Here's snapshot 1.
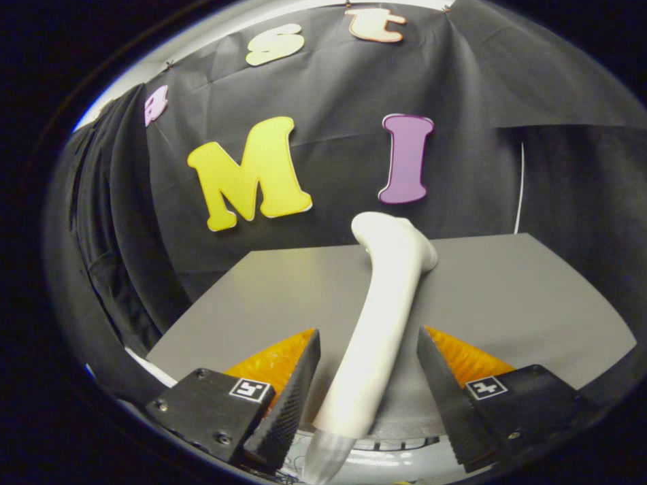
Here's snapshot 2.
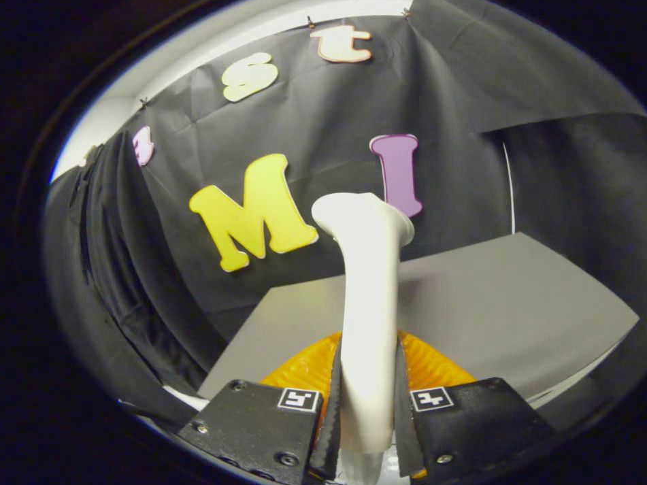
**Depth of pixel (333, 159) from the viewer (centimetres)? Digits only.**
54.8

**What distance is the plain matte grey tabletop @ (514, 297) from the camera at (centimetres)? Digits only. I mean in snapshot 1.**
14.3

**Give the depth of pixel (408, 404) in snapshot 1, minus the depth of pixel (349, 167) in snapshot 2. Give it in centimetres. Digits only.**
-45.9

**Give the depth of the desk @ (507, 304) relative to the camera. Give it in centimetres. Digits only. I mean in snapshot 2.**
17.1

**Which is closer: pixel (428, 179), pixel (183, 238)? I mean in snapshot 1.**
pixel (428, 179)

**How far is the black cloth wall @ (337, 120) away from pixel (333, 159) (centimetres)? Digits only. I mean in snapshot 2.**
13.0

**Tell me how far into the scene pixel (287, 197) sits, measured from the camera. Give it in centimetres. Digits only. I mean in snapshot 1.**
58.3

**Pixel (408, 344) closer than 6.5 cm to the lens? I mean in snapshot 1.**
No.

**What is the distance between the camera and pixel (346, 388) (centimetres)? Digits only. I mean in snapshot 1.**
9.0

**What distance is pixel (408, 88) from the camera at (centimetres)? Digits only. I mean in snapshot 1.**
39.2

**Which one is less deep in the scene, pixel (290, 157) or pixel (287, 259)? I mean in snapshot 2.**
pixel (290, 157)

